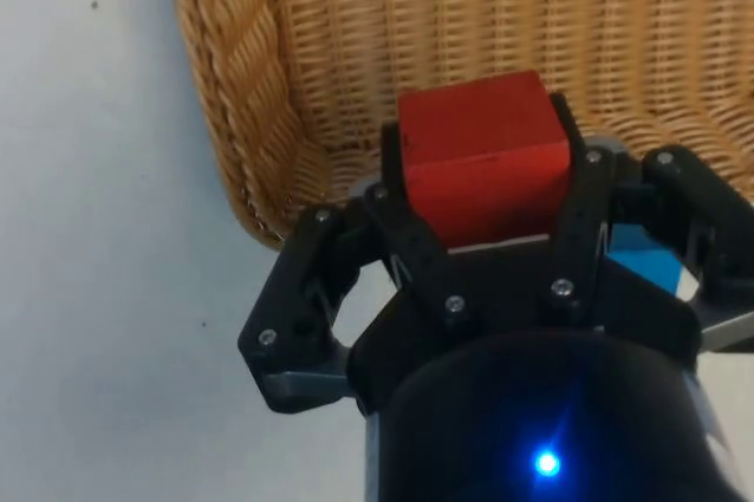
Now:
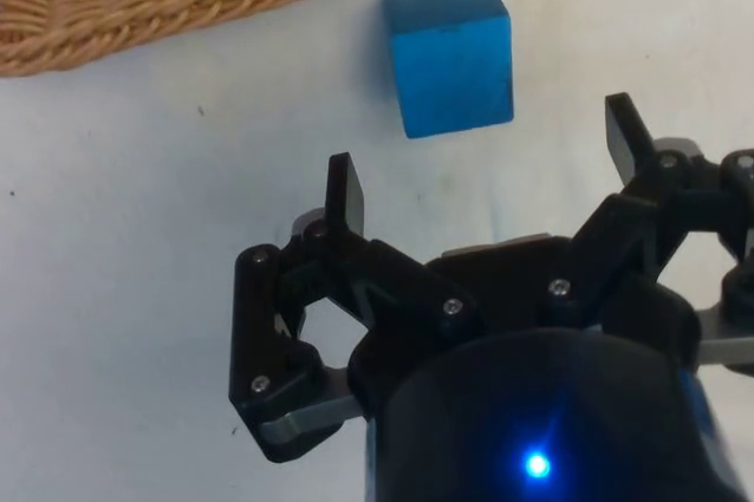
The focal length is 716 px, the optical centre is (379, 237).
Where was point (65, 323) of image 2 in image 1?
[204, 438]
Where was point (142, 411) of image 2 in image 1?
out of view
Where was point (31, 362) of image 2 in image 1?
[159, 470]
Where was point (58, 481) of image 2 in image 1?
out of view
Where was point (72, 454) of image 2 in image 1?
out of view
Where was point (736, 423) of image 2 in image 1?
out of view
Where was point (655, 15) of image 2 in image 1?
out of view
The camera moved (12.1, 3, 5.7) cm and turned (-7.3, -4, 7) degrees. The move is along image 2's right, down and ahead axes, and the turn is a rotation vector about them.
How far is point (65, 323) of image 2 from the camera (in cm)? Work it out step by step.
Match in image 1: (204, 438)
Lens distortion: small
With the camera's turn undone = (204, 438) rotated by (7.3, 4, -7) degrees = (279, 357)
Disparity in x = 279 − 65 = 214 px
Pixels from centre = 279 − 379 = -100 px
Depth = (focal length × move right − pixels from centre × move ahead) ÷ disparity = (716 × 12.1 − (-100) × 5.7) ÷ 214 = (8663.6 − (-570)) ÷ 214 = 9233.6 ÷ 214 = 43.1 cm
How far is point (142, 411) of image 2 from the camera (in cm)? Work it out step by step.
Match in image 1: out of view, so can't triangulate
Estimated depth ≈ 48.5 cm
